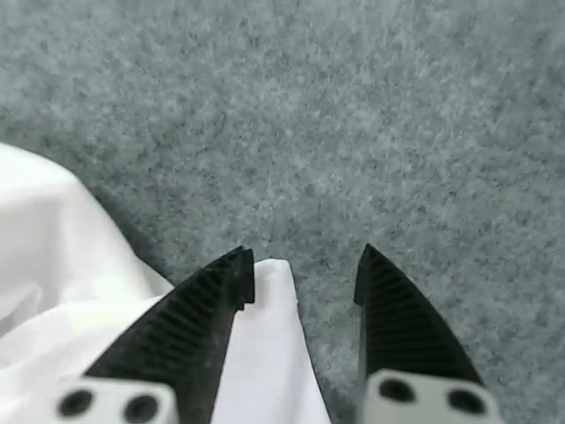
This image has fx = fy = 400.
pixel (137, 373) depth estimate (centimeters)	8
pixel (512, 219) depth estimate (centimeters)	15
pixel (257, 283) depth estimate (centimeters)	14
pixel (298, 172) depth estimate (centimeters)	14
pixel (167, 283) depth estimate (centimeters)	14
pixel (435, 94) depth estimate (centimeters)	14
